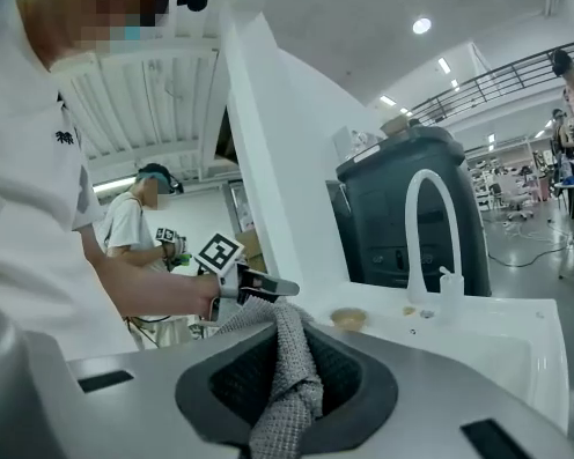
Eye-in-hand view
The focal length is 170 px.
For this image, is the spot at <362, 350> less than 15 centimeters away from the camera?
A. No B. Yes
B
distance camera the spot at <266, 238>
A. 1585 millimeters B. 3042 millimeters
A
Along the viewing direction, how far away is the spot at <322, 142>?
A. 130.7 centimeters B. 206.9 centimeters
B
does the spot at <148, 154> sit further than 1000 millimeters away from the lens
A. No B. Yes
B
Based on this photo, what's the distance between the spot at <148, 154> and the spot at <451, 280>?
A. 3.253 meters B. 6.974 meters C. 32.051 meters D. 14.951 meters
A
